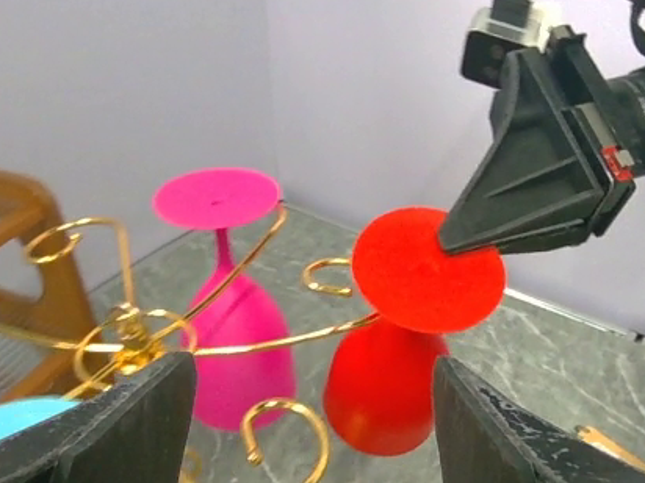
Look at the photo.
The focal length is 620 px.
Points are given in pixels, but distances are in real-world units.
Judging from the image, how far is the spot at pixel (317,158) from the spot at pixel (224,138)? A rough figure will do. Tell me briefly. Around 6 inches, point to point.
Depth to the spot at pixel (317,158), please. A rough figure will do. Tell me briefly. 40 inches, roughly.
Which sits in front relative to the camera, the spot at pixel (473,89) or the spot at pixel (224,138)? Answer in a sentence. I'd say the spot at pixel (473,89).
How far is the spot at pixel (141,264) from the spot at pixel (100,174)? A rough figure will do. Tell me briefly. Around 6 inches, point to point.
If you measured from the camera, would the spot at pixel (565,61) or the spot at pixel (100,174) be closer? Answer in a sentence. The spot at pixel (565,61) is the nearer one.
